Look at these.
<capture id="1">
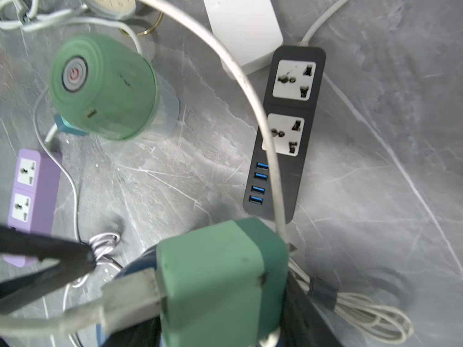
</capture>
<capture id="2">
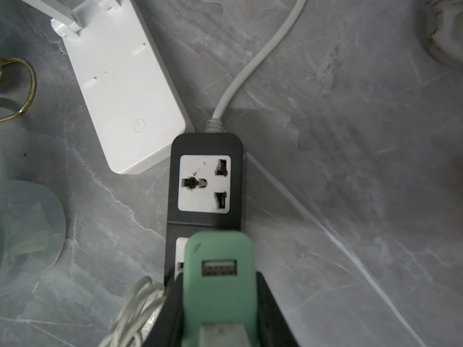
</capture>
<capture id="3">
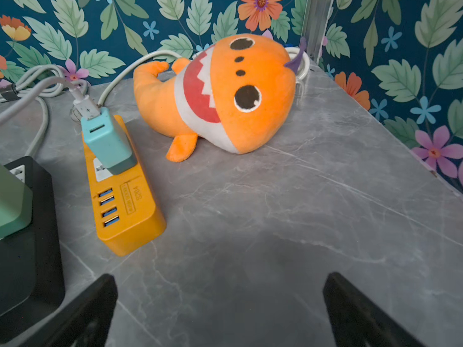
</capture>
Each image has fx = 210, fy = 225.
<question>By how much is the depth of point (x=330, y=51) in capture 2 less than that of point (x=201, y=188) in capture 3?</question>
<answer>5.8 cm</answer>
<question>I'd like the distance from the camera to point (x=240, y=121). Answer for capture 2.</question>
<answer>around 16.7 cm</answer>
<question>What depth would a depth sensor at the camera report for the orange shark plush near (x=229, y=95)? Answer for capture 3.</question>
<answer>around 18.1 cm</answer>
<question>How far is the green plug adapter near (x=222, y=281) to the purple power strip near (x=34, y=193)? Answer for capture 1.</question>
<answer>around 35.5 cm</answer>
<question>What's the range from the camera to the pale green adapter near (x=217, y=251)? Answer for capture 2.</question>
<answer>around 7.9 cm</answer>
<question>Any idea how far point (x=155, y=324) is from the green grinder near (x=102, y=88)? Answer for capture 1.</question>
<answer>around 16.2 cm</answer>
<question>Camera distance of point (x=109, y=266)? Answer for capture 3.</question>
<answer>around 17.5 cm</answer>
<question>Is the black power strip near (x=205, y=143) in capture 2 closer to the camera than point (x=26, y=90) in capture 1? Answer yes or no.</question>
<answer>yes</answer>
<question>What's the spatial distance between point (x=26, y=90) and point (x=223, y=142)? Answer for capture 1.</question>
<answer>around 37.7 cm</answer>
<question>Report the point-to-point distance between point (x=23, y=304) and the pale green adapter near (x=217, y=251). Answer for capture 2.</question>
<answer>around 22.3 cm</answer>
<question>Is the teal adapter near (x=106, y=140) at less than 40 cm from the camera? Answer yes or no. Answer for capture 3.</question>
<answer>yes</answer>
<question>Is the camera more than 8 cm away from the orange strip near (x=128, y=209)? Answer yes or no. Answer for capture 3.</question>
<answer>yes</answer>
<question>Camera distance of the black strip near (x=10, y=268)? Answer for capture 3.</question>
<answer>around 14.4 cm</answer>
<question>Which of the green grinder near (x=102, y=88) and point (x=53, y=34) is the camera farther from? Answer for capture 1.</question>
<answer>point (x=53, y=34)</answer>
